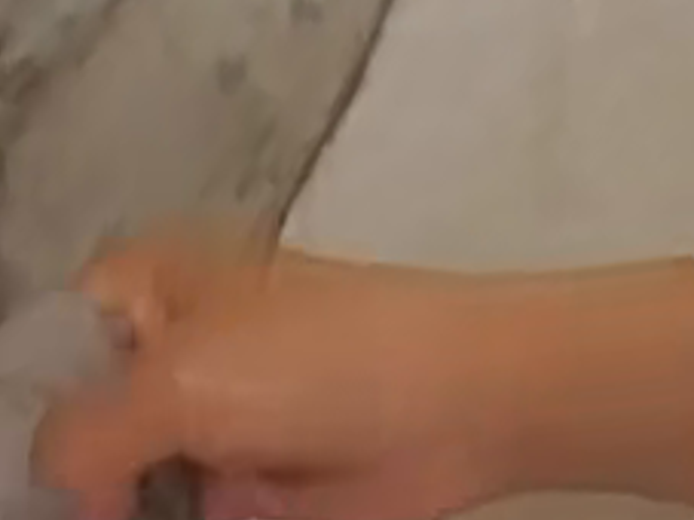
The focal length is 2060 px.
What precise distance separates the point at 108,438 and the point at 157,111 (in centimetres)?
32.6

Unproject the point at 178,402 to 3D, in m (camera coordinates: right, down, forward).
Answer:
(-0.033, 0.028, 0.405)

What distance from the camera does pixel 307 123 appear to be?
0.811 meters

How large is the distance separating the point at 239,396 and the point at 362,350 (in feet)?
0.086

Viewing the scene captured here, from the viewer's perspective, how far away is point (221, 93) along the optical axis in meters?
0.756

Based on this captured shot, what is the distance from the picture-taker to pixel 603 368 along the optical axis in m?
0.419

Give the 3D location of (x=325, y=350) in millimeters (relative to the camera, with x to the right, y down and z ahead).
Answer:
(-4, 18, 411)

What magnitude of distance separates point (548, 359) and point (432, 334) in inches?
0.96

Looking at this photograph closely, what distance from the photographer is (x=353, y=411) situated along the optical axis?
0.414 meters

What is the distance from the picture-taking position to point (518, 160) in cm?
87.5

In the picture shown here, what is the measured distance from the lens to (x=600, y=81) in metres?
0.886

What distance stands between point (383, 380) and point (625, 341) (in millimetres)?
51

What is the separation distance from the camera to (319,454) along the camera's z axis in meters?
0.418

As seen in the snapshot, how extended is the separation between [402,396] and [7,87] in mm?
204

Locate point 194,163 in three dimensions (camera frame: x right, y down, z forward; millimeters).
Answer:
(-56, -35, 757)

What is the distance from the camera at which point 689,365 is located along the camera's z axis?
1.372ft

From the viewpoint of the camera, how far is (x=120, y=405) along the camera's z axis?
40.8 cm
